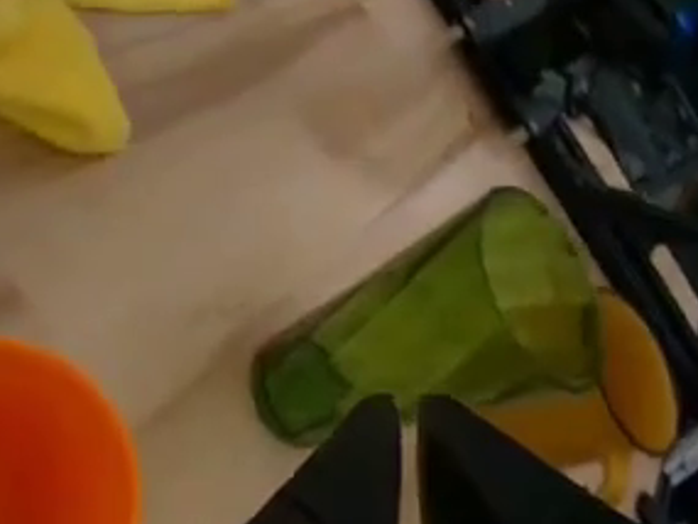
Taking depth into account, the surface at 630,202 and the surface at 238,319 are 46 centimetres apart.
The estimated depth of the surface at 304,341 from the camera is 38 centimetres.
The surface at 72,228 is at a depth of 36 centimetres.
